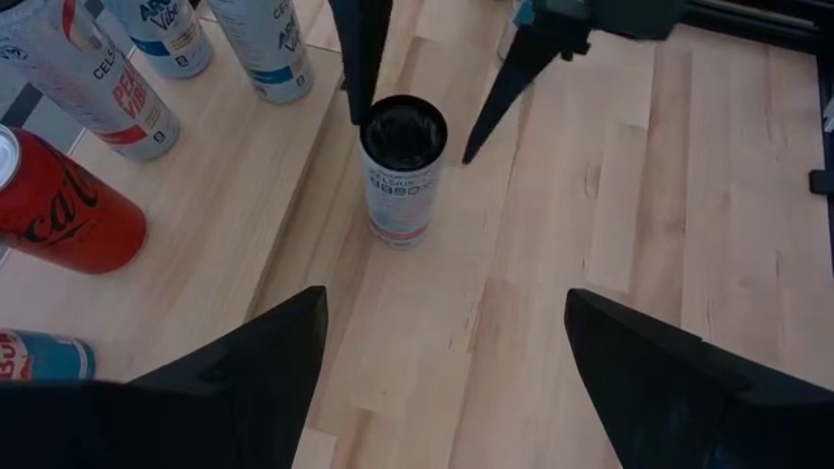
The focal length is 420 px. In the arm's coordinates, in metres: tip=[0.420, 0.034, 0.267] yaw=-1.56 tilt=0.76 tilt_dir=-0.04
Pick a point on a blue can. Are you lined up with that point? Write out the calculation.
Blue can: pixel (42, 357)
Spot straight below the gripper: (416, 390)
Offset right in the picture ≈ -0.239 m
Offset up in the picture ≈ 0.011 m
Picture right, in the arm's axes = (cos(yaw), sin(yaw)) = (cos(-1.56), sin(-1.56)) = (0.011, -1.000)
Picture up, in the arm's axes = (-sin(yaw), cos(yaw)) = (1.000, 0.011)
Move = offset right × picture right + offset up × picture up = -0.239 × (0.011, -1.000) + 0.011 × (1.000, 0.011) = (0.008, 0.239) m
Goal = tip + move = (0.420, 0.034) + (0.008, 0.239) = (0.428, 0.273) m
Length of the move = √(0.008² + 0.239²) = 0.239 m
Lined up (within 0.02 m)? 0.239 ≥ 0.02, so no
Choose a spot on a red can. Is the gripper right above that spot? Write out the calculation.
Red can: pixel (71, 222)
Spot straight below the gripper: (416, 390)
Offset right in the picture ≈ -0.223 m
Offset up in the picture ≈ 0.088 m
Picture right, in the arm's axes = (cos(yaw), sin(yaw)) = (cos(-1.56), sin(-1.56)) = (0.011, -1.000)
Picture up, in the arm's axes = (-sin(yaw), cos(yaw)) = (1.000, 0.011)
Move = offset right × picture right + offset up × picture up = -0.223 × (0.011, -1.000) + 0.088 × (1.000, 0.011) = (0.086, 0.224) m
Goal = tip + move = (0.420, 0.034) + (0.086, 0.224) = (0.506, 0.258) m
Length of the move = √(0.086² + 0.224²) = 0.240 m
Lined up (within 0.02 m)? 0.240 ≥ 0.02, so no
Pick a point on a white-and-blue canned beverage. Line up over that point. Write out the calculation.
White-and-blue canned beverage: pixel (258, 21)
Spot straight below the gripper: (416, 390)
Offset right in the picture ≈ -0.120 m
Offset up in the picture ≈ 0.234 m
Picture right, in the arm's axes = (cos(yaw), sin(yaw)) = (cos(-1.56), sin(-1.56)) = (0.011, -1.000)
Picture up, in the arm's axes = (-sin(yaw), cos(yaw)) = (1.000, 0.011)
Move = offset right × picture right + offset up × picture up = -0.120 × (0.011, -1.000) + 0.234 × (1.000, 0.011) = (0.233, 0.123) m
Goal = tip + move = (0.420, 0.034) + (0.233, 0.123) = (0.653, 0.157) m
Length of the move = √(0.233² + 0.123²) = 0.263 m
Already lined up (within 0.02 m)? 0.263 ≥ 0.02, so no
